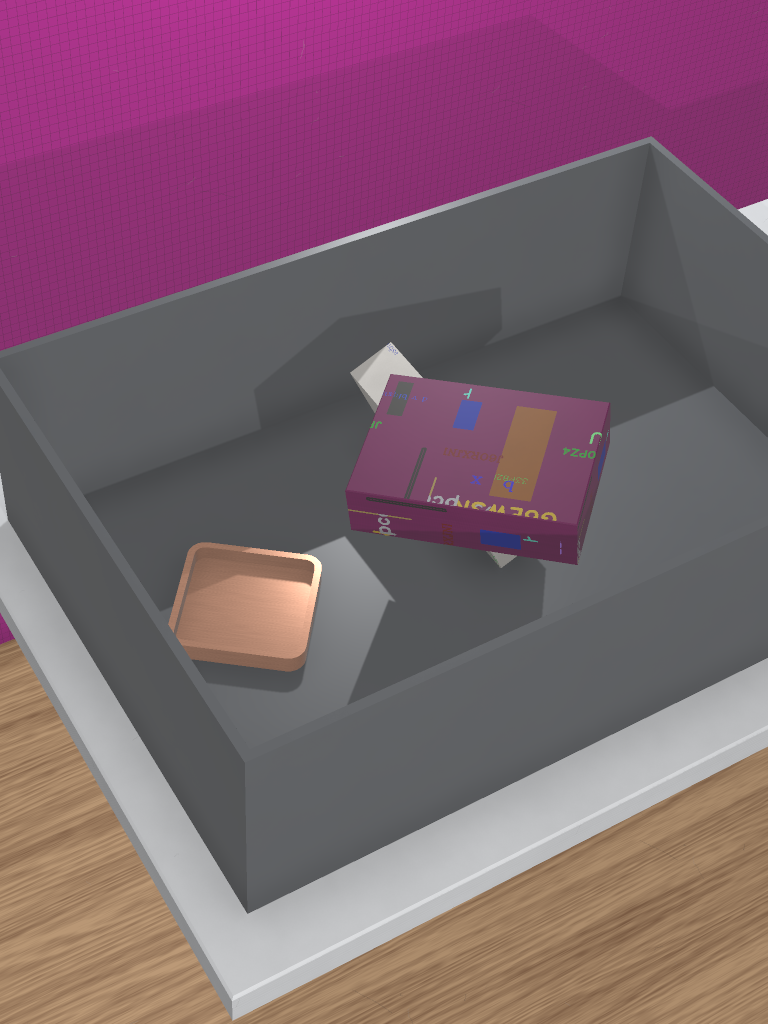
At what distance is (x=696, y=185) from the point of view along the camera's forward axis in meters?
1.415

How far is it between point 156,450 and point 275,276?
174 millimetres

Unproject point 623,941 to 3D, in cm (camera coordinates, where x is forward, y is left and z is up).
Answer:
(180.4, -25.1, -45.0)

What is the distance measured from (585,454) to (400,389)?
151 mm

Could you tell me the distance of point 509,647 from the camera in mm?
1074

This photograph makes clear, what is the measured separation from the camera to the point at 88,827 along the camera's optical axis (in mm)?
1867

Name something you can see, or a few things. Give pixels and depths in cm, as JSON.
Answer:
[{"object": "tray", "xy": [246, 606], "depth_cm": 129.3}]

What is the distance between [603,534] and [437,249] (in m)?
0.267

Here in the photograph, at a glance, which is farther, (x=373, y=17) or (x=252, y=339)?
(x=373, y=17)

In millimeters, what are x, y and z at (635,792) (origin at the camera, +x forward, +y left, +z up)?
(1202, -176, -196)

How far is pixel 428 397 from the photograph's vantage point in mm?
1260

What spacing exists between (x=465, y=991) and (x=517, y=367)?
668mm

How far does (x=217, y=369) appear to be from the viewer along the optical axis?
4.439 feet

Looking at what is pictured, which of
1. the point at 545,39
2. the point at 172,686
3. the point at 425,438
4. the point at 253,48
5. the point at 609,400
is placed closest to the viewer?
the point at 172,686

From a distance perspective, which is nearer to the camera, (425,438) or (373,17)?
(425,438)

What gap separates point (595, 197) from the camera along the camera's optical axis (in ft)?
4.789

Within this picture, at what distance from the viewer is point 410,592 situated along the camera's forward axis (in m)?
1.314

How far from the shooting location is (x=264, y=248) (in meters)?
1.835
